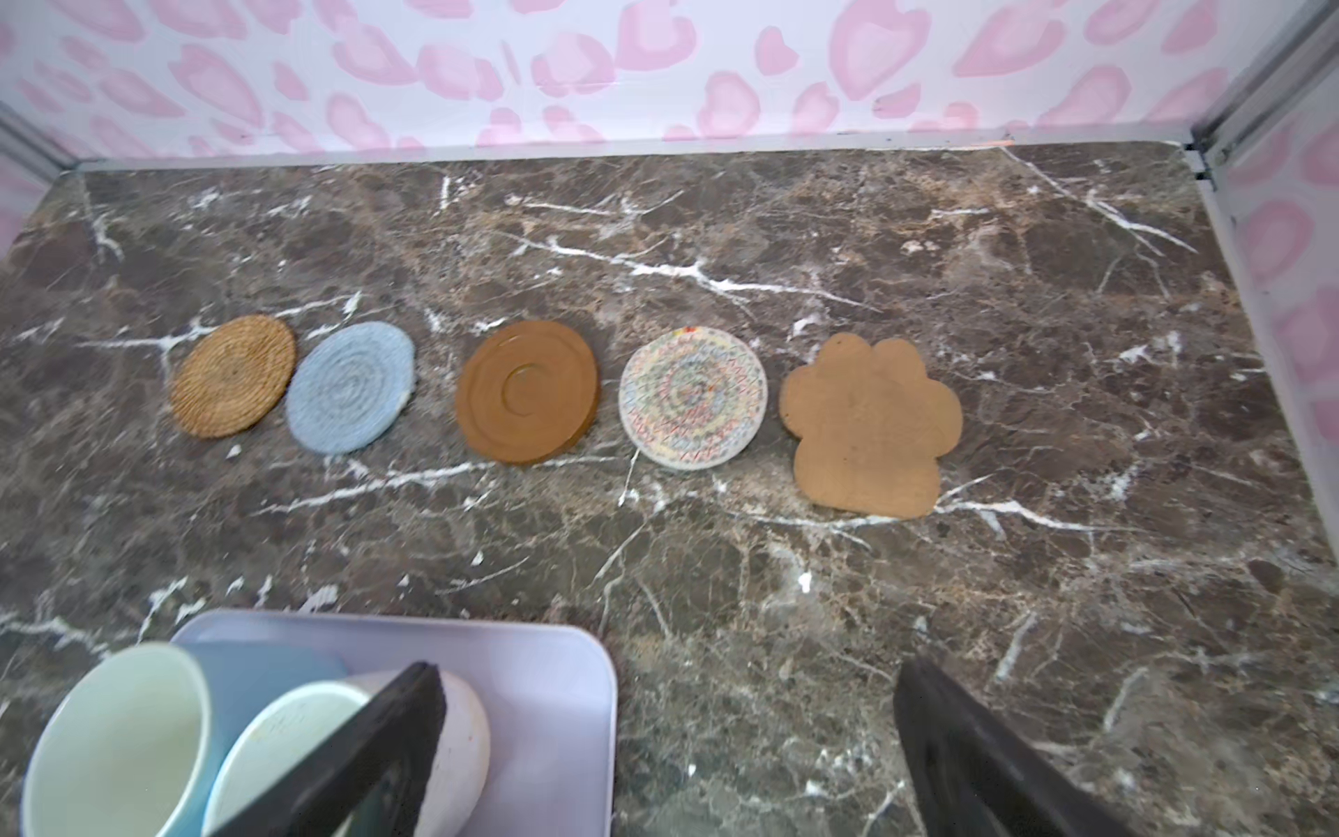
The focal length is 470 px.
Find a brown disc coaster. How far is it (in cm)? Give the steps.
Pixel: (527, 393)
Edge pixels: (527, 321), (527, 463)
Span in the image = 463 − 321 = 142 px
Real span ≈ 10.7 cm
Distance from the camera = focal length × real span / span in the image = 470 × 10.7 / 142 = 35.4 cm
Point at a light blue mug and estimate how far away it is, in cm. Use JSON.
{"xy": [137, 739], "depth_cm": 23.3}
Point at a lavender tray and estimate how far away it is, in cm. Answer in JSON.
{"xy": [541, 678], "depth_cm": 28.8}
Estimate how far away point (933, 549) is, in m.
0.291
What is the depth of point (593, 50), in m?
0.399
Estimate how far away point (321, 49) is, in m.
0.419
